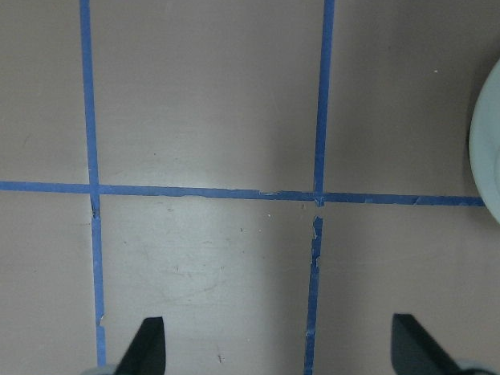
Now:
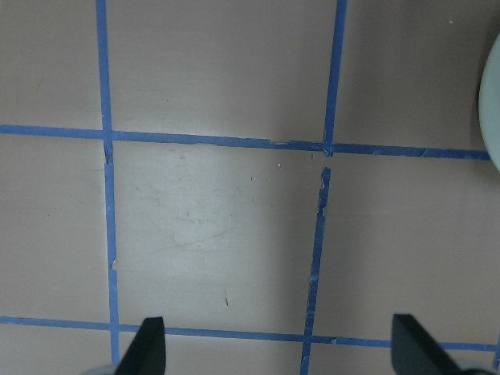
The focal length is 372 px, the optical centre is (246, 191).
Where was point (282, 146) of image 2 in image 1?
[272, 197]
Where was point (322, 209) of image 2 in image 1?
[315, 259]
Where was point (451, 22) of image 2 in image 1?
[436, 71]
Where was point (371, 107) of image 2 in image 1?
[361, 156]
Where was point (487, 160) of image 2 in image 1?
[482, 206]
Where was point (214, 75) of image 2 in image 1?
[201, 128]
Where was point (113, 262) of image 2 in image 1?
[101, 318]
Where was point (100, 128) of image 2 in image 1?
[87, 182]
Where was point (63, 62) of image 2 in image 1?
[50, 118]
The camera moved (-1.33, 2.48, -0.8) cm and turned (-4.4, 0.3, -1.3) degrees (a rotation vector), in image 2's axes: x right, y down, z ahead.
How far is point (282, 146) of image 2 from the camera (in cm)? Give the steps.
In image 1: (272, 197)
Lens distortion: small
Without the rotation = (272, 197) rotated by (4.4, -0.3, 1.3) degrees = (270, 169)
Parallax in y = 169 - 146 = 23 px
Pixels from centre = 169 - 191 = -22 px
Depth = (focal length × move down - pixels from centre × move ahead) / parallax = (372 × 2.48 - (-22) × (-0.8)) / 23 = (922.56 - 17.6) / 23 = 904.96 / 23 = 39.3 cm
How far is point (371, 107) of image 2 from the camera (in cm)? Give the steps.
In image 1: (361, 156)
Lens distortion: small
Without the rotation = (361, 156) rotated by (4.4, -0.3, 1.3) degrees = (361, 130)
Parallax in y = 130 - 107 = 23 px
Pixels from centre = 130 - 191 = -61 px
Depth = (focal length × move down - pixels from centre × move ahead) / parallax = (372 × 2.48 - (-61) × (-0.8)) / 23 = (922.56 - 48.8) / 23 = 873.76 / 23 = 38.0 cm
